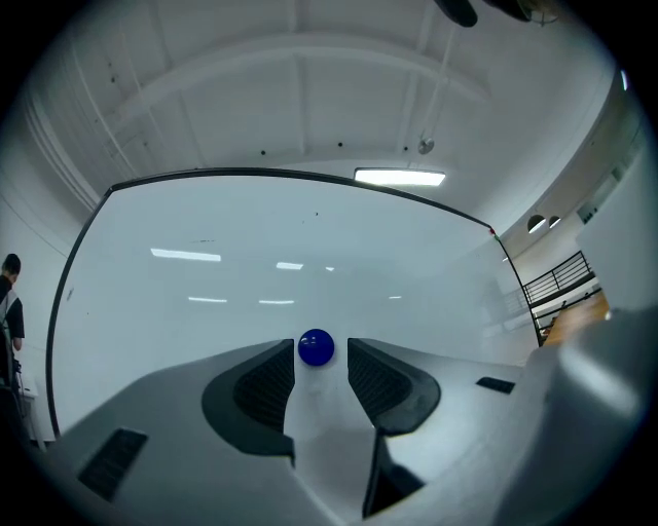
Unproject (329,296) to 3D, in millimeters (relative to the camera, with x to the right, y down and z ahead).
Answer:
(1, 31, 146)

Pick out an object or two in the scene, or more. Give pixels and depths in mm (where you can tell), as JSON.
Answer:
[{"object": "railing", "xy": [560, 283]}, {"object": "magnet", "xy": [316, 348], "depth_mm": 117}]

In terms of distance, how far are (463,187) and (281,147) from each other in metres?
3.310

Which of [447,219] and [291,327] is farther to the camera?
[447,219]

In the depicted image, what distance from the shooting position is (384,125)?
1656mm

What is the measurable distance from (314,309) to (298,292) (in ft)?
0.070

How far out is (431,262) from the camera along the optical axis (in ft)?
0.704

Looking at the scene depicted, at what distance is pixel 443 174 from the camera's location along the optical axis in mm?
1509

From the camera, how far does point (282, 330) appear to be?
0.394ft

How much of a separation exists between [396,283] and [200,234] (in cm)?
22.8

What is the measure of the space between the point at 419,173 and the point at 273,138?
1.852 meters

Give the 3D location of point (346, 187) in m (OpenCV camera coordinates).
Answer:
(0.031, -0.130, 0.247)

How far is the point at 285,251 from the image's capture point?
0.514 feet

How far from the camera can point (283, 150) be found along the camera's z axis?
1787 mm

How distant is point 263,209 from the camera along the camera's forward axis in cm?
17.6

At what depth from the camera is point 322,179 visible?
24.0cm

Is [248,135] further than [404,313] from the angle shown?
Yes

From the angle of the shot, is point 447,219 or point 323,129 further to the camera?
point 323,129
